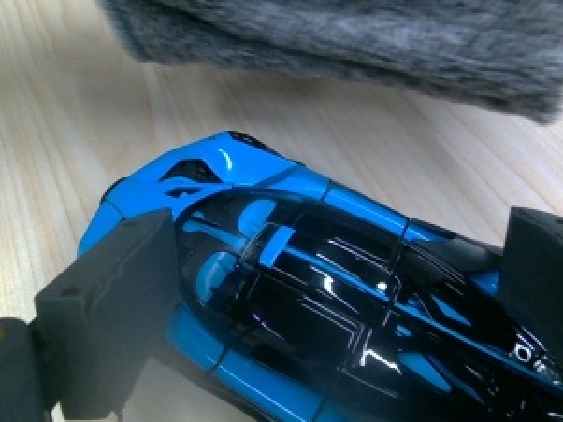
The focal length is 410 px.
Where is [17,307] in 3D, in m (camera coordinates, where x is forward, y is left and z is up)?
(0.128, 0.080, -0.029)

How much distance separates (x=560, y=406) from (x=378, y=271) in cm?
4.2

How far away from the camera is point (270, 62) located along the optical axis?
0.429 feet

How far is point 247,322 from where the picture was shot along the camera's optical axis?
95 millimetres

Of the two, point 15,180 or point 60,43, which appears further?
point 60,43

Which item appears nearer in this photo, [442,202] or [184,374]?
[184,374]

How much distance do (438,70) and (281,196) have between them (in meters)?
0.055

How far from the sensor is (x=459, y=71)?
10.7cm

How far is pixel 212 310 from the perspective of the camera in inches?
3.46

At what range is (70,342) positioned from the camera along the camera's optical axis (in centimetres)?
6.1

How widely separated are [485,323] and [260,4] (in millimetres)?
102

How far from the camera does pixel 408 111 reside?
0.529 feet

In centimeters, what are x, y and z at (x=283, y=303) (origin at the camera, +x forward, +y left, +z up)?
(9.5, -0.1, -2.2)

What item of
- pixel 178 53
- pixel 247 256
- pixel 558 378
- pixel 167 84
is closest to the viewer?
pixel 558 378

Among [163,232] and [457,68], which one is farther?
[457,68]

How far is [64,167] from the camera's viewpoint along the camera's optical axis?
0.511 feet

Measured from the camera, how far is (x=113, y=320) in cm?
6.6

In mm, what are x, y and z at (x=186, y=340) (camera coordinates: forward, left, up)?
(86, 20, -27)

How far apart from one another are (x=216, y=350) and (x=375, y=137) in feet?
0.335

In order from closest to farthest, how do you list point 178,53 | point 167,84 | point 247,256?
1. point 247,256
2. point 178,53
3. point 167,84

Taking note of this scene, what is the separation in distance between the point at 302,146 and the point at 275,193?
0.158ft

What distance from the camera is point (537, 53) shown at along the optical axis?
98 millimetres

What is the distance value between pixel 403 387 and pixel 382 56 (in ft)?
0.281
